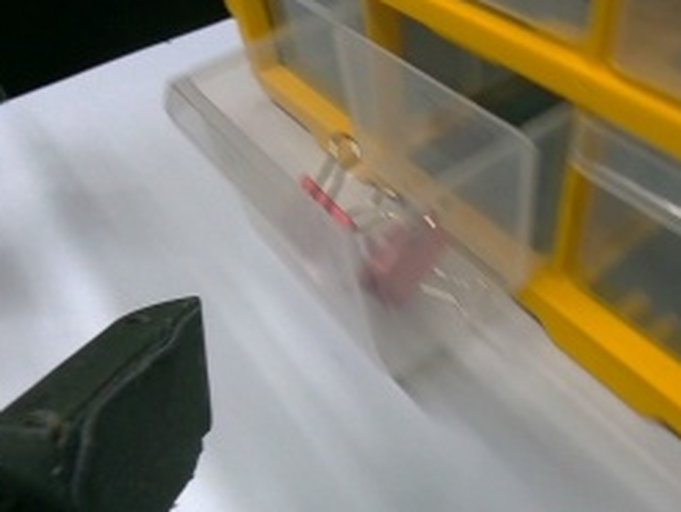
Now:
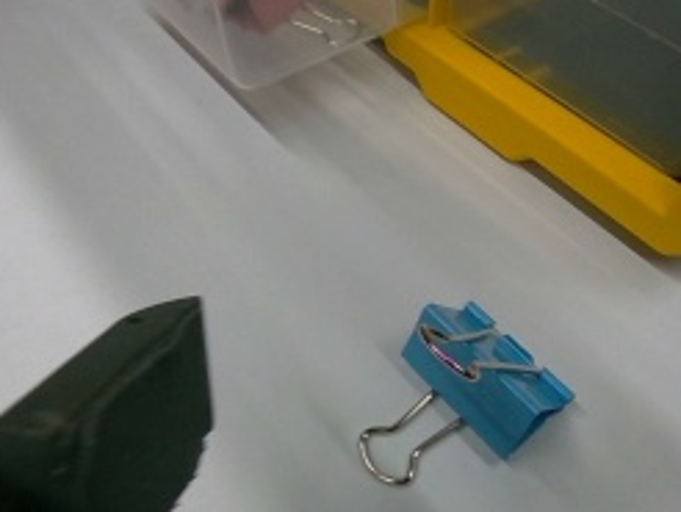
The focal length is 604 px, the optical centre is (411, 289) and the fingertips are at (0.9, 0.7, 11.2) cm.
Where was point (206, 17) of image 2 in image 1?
[343, 290]
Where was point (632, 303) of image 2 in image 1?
out of view
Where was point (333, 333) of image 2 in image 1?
out of view
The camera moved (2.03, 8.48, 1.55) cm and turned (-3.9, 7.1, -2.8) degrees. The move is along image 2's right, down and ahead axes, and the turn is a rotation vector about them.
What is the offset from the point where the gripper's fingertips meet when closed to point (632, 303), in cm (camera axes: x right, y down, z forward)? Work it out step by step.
Match in image 1: out of view, so can't triangulate
Depth ≈ 19.3 cm
Right of the camera = (x − centre x) × depth / focal length = (632 − 411) × 19.3 / 604 = 7.1 cm
Down from the camera = (y − centre y) × depth / focal length = (303 − 289) × 19.3 / 604 = 0.4 cm
From the fingertips = (right, down, depth) − fingertips = (7.1, 0.4, 19.3) − (0.9, 0.7, 11.2) = (6.2, -0.3, 8.1) cm
Between the fingers? no
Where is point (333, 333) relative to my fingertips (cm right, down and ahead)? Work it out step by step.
Match in image 1: out of view, so can't triangulate
Depth ≈ 18.1 cm
Right of the camera = (x − centre x) × depth / focal length = (333 − 411) × 18.1 / 604 = -2.3 cm
Down from the camera = (y − centre y) × depth / focal length = (333 − 289) × 18.1 / 604 = 1.3 cm
From the fingertips = (right, down, depth) − fingertips = (-2.3, 1.3, 18.1) − (0.9, 0.7, 11.2) = (-3.2, 0.6, 6.9) cm
Between the fingers? no
